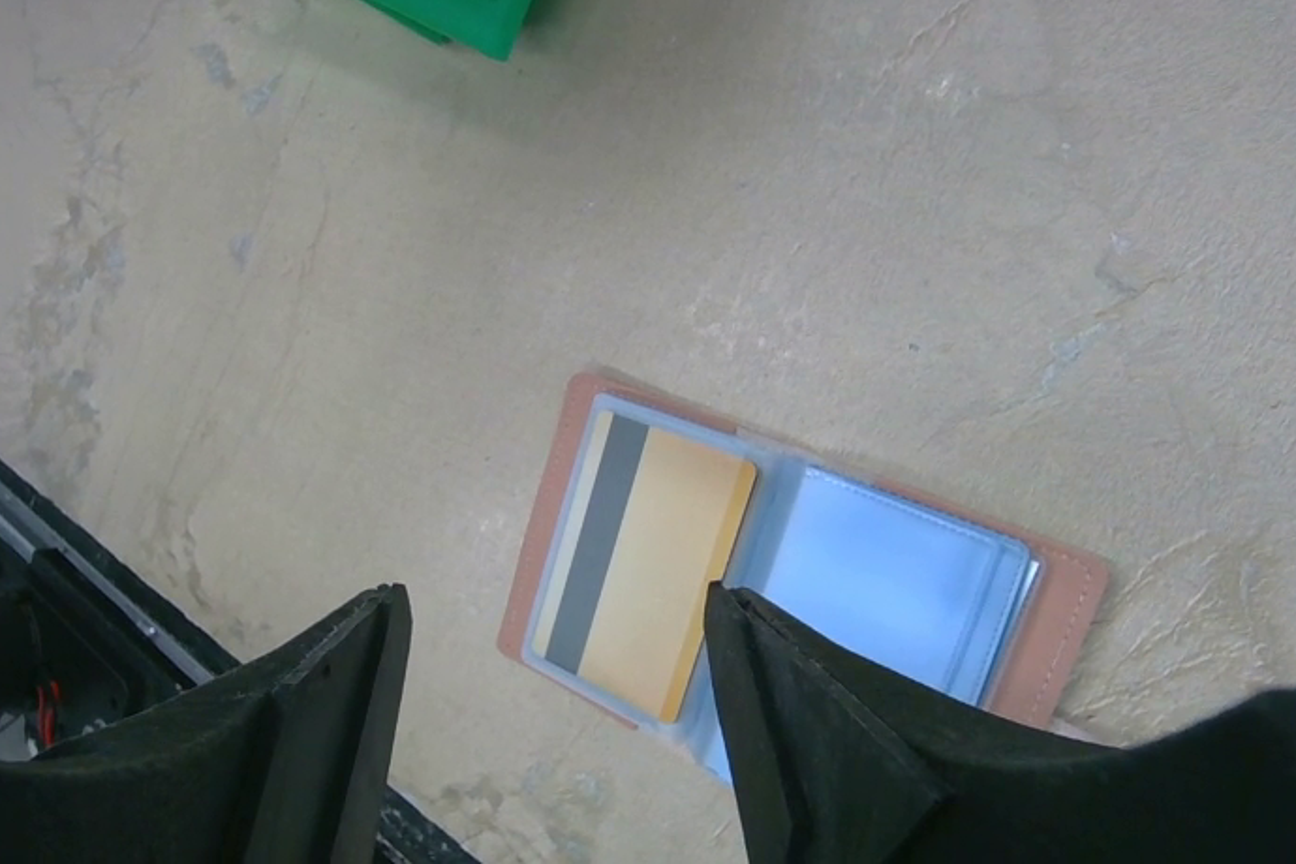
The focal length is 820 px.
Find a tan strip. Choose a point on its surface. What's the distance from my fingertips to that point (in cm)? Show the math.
Where the fingertips would meet: pixel (558, 569), depth ≈ 14.8 cm
Tan strip: pixel (695, 479), depth ≈ 24.4 cm
Forward = object depth − fingertip depth = 24.4 − 14.8 = 9.6 cm
Right of the fingertips ≈ 4.0 cm
Down from the fingertips ≈ -1.0 cm
Total distance = √(forward² + right² + down²) = √(9.6² + 4.0² + (-1.0)²) = 10.4 cm
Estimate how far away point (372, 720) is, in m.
0.113
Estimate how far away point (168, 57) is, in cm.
41.1
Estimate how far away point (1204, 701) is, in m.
0.189
